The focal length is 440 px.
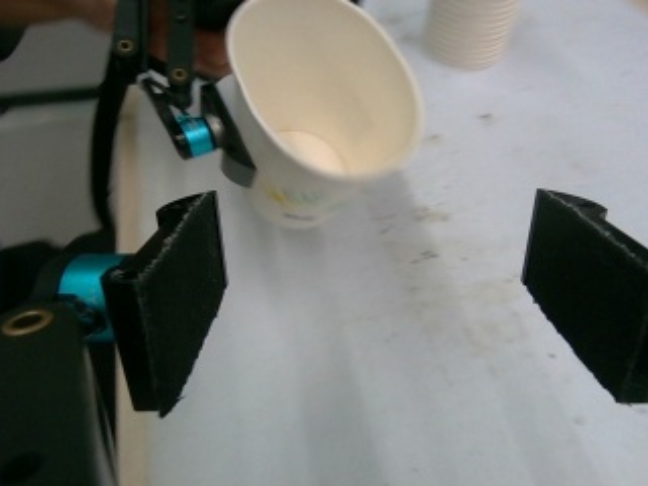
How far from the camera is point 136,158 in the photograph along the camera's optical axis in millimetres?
311

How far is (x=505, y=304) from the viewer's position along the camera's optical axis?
0.237 meters

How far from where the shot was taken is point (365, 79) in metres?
0.204

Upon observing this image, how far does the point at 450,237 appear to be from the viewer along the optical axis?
264mm

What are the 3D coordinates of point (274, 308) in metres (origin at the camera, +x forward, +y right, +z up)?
(0.238, -0.026, -0.035)

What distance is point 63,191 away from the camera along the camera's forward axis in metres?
1.174

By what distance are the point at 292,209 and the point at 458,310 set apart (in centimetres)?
10.8

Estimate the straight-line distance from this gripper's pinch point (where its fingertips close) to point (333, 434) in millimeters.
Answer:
118

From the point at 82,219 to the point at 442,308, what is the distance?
3.641 feet

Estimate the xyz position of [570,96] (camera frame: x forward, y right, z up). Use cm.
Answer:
(35.1, 20.2, 12.0)

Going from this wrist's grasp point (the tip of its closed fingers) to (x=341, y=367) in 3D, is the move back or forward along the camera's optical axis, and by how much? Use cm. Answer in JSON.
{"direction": "forward", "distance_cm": 10.5}

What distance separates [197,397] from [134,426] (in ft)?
0.096

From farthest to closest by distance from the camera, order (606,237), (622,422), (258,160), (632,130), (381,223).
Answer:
(632,130) → (381,223) → (622,422) → (258,160) → (606,237)

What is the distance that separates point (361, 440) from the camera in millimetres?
197

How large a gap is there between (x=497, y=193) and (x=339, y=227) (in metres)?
0.109

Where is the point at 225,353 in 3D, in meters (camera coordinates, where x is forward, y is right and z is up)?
(0.223, -0.049, -0.055)

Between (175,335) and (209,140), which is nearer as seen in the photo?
(175,335)

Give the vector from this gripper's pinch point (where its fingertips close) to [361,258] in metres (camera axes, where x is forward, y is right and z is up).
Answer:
(0.144, 0.009, -0.002)

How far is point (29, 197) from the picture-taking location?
1160 mm

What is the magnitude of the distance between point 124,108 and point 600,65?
404 mm

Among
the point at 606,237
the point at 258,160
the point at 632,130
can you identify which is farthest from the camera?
the point at 632,130

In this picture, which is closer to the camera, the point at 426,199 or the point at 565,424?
the point at 565,424

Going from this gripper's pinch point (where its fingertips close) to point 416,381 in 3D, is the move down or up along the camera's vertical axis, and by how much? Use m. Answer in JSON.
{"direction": "down", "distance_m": 0.061}

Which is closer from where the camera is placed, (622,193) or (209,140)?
(209,140)

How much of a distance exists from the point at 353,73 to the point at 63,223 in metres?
1.121

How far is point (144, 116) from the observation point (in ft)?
1.112

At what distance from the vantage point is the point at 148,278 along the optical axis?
0.244ft
